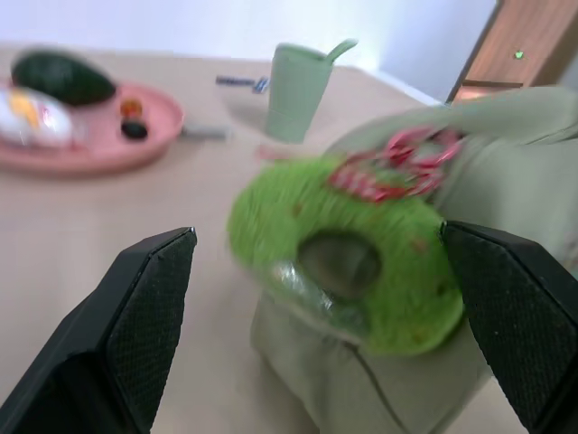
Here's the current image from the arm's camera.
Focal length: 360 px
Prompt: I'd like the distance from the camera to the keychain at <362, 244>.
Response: 11.2 centimeters

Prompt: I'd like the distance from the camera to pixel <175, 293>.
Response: 8.6 centimeters

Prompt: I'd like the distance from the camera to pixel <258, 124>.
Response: 47.4 centimeters

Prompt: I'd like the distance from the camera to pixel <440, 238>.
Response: 10.5 centimeters

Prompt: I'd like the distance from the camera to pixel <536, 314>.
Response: 6.6 centimeters

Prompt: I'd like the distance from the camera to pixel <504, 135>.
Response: 12.9 centimeters

